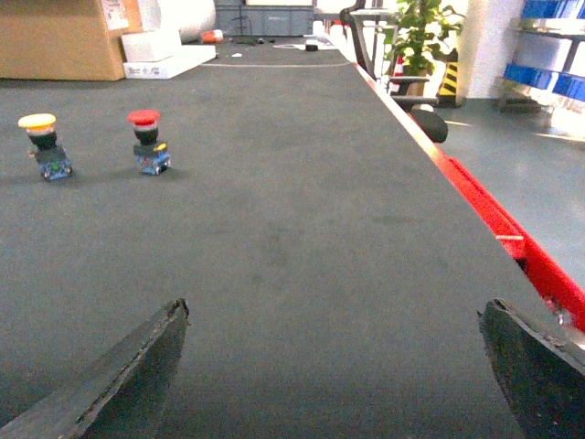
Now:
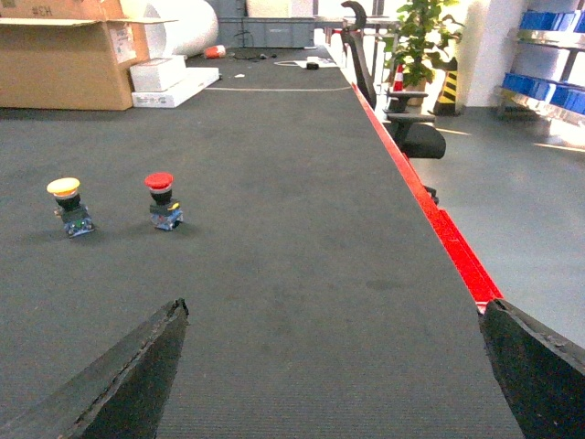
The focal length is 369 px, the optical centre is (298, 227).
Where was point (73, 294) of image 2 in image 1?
[43, 229]
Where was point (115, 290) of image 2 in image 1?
[90, 225]
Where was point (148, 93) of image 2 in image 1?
[140, 64]
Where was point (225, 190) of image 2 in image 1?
[217, 143]
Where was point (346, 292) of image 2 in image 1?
[350, 226]
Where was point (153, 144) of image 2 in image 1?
[143, 107]
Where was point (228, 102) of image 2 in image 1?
[223, 75]
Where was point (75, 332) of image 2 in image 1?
[40, 262]
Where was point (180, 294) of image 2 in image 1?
[163, 228]
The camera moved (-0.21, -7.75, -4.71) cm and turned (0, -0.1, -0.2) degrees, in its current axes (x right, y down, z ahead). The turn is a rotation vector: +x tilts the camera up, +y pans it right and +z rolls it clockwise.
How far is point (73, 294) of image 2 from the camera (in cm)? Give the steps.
Match in image 1: (43, 229)
Lens distortion: small
Corrected for the turn = (43, 229) rotated by (0, 0.1, 0.2) degrees = (44, 228)
Shift in y = 228 - 294 = -66 px
Pixels from centre = 228 - 227 = 1 px
Depth = (focal length * move down - pixels from centre * move ahead) / shift = (369 * (-7.75) - 1 * (-4.71)) / (-66) = (-2859.75 - (-4.71)) / (-66) = -2855.04 / (-66) = 43.3 cm
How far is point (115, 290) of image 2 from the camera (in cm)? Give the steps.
Match in image 1: (90, 225)
Lens distortion: small
Corrected for the turn = (90, 225) rotated by (0, 0.1, 0.2) degrees = (91, 224)
Shift in y = 224 - 290 = -66 px
Pixels from centre = 224 - 227 = -3 px
Depth = (focal length * move down - pixels from centre * move ahead) / shift = (369 * (-7.75) - (-3) * (-4.71)) / (-66) = (-2859.75 - 14.13) / (-66) = -2873.88 / (-66) = 43.5 cm
